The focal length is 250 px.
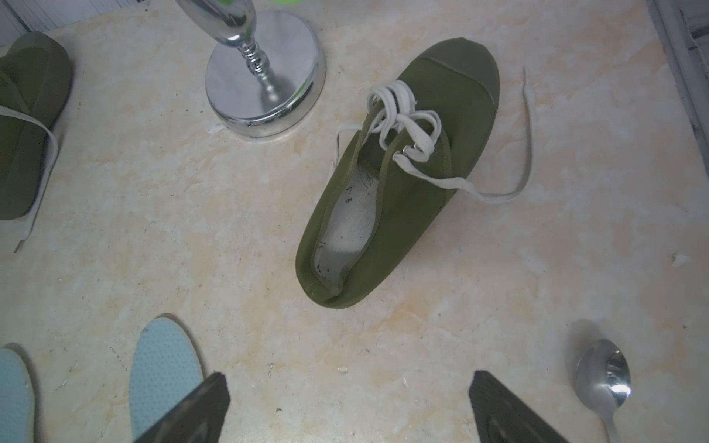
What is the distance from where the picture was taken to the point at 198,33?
34.4 cm

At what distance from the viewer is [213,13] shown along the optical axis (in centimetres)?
21.7

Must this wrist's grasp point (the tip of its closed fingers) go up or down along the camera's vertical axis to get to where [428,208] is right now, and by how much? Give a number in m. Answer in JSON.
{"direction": "up", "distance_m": 0.068}

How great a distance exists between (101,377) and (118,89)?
35.2cm

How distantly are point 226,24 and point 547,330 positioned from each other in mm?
367

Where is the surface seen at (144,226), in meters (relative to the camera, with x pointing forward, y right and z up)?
(0.298, -0.248, 0.007)

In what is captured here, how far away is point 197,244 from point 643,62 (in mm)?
465

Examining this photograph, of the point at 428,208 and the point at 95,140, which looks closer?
the point at 428,208

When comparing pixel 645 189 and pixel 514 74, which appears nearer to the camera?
pixel 645 189

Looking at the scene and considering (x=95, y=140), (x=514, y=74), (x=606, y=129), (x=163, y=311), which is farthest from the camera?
(x=95, y=140)

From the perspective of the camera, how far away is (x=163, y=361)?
25.7 centimetres

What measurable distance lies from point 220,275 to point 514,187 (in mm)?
301

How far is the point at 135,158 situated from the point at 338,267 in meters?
0.31

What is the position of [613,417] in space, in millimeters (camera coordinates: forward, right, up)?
(180, 191, -125)

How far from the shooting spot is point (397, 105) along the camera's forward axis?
175mm

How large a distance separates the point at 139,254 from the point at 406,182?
314mm

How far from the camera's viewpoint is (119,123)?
34.1 centimetres

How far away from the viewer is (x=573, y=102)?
228 millimetres

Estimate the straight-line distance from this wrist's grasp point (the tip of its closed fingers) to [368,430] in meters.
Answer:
0.16

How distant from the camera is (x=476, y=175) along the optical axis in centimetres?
23.3

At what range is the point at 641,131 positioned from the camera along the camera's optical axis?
213 mm

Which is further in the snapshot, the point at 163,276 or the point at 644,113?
the point at 163,276

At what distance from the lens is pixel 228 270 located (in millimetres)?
265

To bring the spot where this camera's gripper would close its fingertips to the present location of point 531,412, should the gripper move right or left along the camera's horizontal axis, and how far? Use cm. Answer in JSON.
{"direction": "right", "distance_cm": 5.1}

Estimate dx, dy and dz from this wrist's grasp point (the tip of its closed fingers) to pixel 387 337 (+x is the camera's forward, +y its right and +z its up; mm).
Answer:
(126, 32, -37)

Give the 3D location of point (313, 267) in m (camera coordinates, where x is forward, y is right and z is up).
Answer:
(0.204, -0.030, -0.027)

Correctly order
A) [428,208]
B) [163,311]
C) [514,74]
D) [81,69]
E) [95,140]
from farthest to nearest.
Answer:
[81,69], [95,140], [163,311], [514,74], [428,208]
